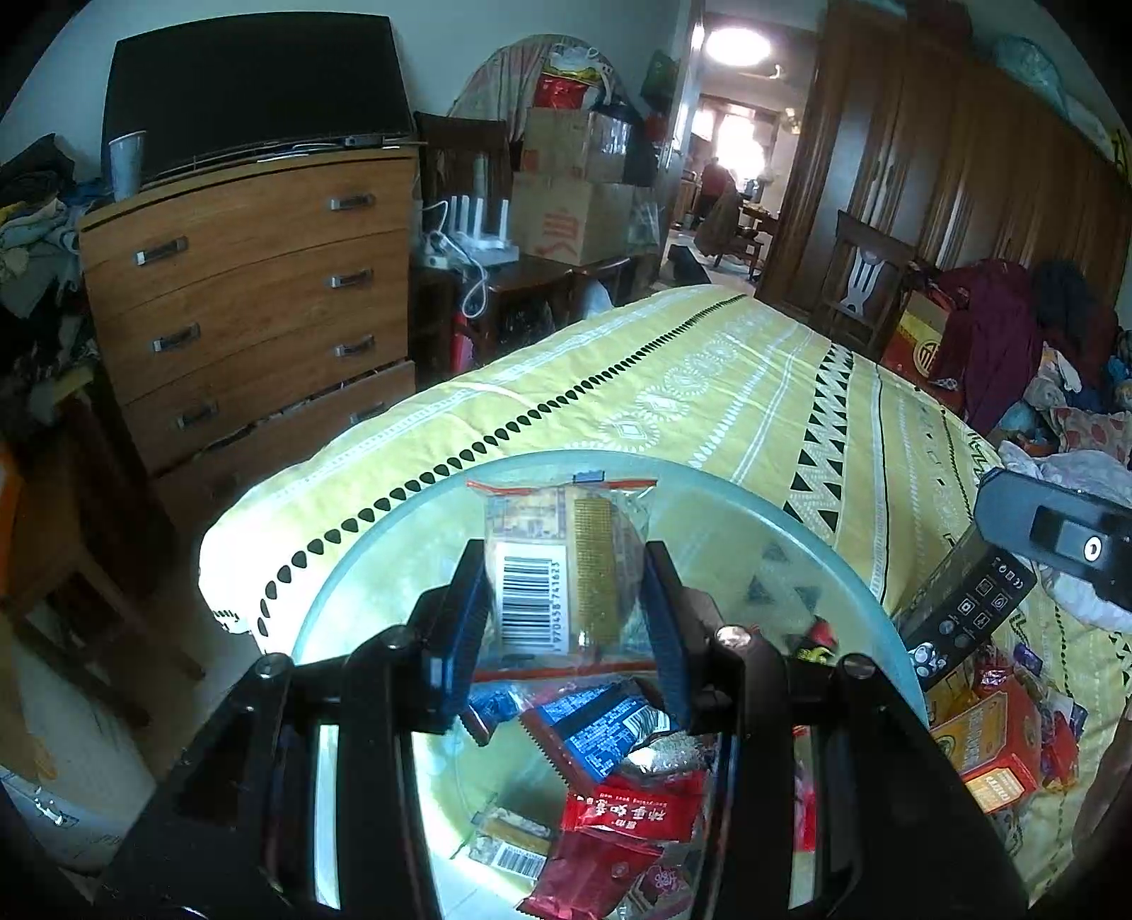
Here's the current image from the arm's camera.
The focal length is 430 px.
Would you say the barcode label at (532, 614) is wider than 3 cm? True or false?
false

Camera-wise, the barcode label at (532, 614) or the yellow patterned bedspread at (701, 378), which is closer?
the barcode label

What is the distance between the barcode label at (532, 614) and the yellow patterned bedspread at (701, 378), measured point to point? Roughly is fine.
about 64 cm

